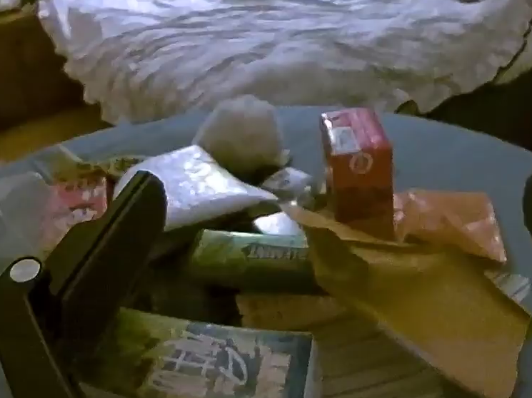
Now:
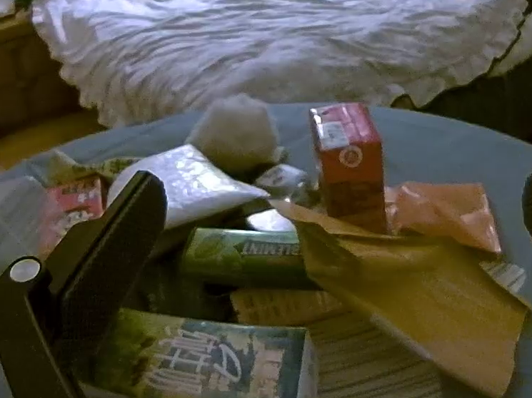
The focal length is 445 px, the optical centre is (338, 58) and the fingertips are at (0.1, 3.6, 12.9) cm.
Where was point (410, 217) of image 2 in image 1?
[416, 224]
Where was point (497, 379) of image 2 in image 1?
[499, 388]
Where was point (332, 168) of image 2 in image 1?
[341, 174]
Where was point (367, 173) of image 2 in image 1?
[376, 180]
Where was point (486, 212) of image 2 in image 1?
[492, 222]
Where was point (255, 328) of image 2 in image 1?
[261, 332]
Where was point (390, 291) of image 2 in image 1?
[396, 298]
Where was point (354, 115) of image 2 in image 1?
[364, 121]
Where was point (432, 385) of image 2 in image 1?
[435, 393]
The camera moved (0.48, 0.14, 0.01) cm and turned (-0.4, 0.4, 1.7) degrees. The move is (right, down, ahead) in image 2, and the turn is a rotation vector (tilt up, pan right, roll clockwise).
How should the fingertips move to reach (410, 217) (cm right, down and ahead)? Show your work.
Match in image 1: (416, 224)
Lens distortion: too large to triangulate
Depth ≈ 25.1 cm
Right of the camera ≈ 4.3 cm
Down from the camera ≈ 9.6 cm
From the fingertips = (right, down, depth) − fingertips = (4.3, 9.6, 25.1) − (0.1, 3.6, 12.9) = (4.2, 6.0, 12.2) cm
Is that point where the fingertips would close? no
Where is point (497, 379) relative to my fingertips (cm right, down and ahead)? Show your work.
Match in image 1: (499, 388)
Lens distortion: too large to triangulate
Depth ≈ 14.3 cm
Right of the camera ≈ 6.7 cm
Down from the camera ≈ 13.6 cm
From the fingertips = (right, down, depth) − fingertips = (6.7, 13.6, 14.3) − (0.1, 3.6, 12.9) = (6.6, 10.0, 1.4) cm
Is that point where the fingertips would close? no
